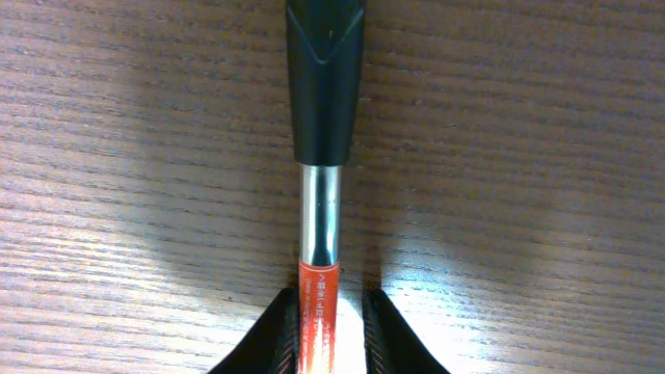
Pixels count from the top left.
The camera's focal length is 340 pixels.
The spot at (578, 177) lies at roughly 8 centimeters from the camera.
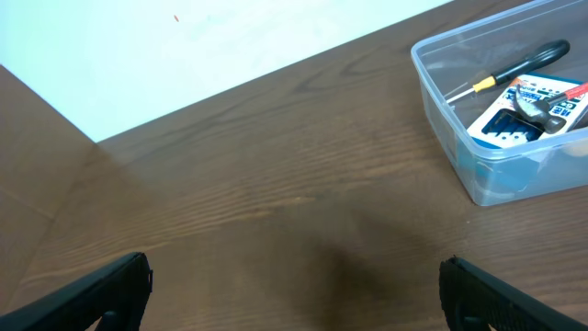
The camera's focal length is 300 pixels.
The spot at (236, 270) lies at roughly 36 centimeters from the camera.
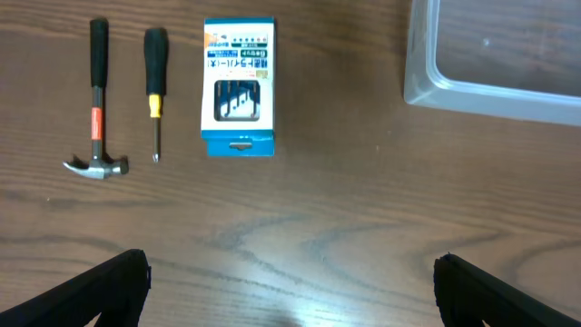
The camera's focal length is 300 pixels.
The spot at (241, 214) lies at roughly 33 centimeters from the camera.
